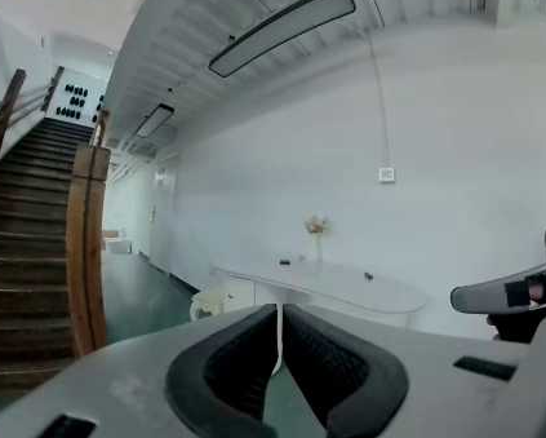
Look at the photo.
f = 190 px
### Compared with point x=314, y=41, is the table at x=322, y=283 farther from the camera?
No

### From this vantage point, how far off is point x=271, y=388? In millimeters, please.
981 millimeters

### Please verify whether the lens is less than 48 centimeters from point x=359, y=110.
No

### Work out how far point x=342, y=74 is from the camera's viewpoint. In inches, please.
48.9 inches

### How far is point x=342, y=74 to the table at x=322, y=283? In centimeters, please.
149.7 centimeters

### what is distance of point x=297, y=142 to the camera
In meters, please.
1.483 meters

